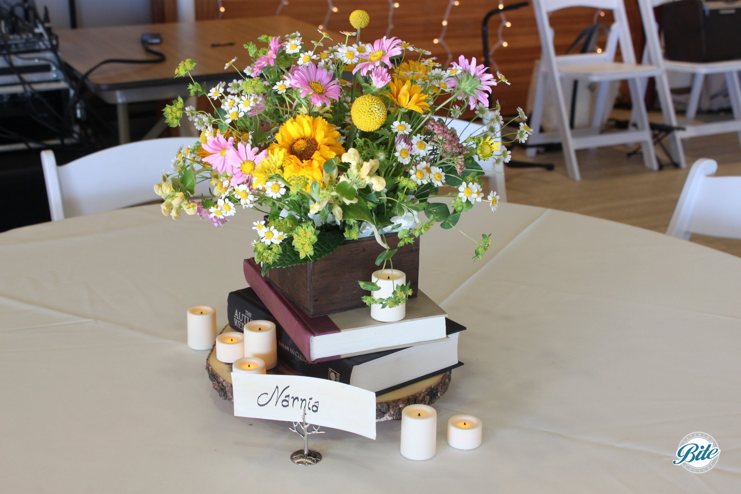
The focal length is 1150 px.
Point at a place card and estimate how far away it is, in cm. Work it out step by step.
Pixel: (307, 398)
Endpoints: (233, 390), (375, 413)
Size in pixels = sqrt((375 - 233)**2 + (413 - 390)**2) = 144 px
True size ~ 14.6 cm
Distance = focal length * true size / size in pixels = 1150 * 14.6 / 144 = 116.6 cm
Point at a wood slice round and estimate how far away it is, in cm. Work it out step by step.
Pixel: (381, 401)
Endpoints: (208, 372), (439, 397)
Size in pixels = sqrt((439 - 208)**2 + (397 - 372)**2) = 232 px
True size ~ 25.0 cm
Distance = focal length * true size / size in pixels = 1150 * 25.0 / 232 = 123.9 cm
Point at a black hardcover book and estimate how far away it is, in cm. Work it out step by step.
Pixel: (358, 365)
Endpoints: (229, 323), (458, 365)
Size in pixels = sqrt((458 - 229)**2 + (365 - 323)**2) = 233 px
True size ~ 25.1 cm
Distance = focal length * true size / size in pixels = 1150 * 25.1 / 233 = 123.9 cm
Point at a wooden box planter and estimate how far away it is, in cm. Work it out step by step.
Pixel: (342, 275)
Endpoints: (281, 292), (418, 253)
Size in pixels = sqrt((418 - 281)**2 + (292 - 253)**2) = 142 px
True size ~ 15.1 cm
Distance = focal length * true size / size in pixels = 1150 * 15.1 / 142 = 122.3 cm
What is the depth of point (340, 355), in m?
1.195
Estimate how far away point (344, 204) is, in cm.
113.4
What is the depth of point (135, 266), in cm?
160.6
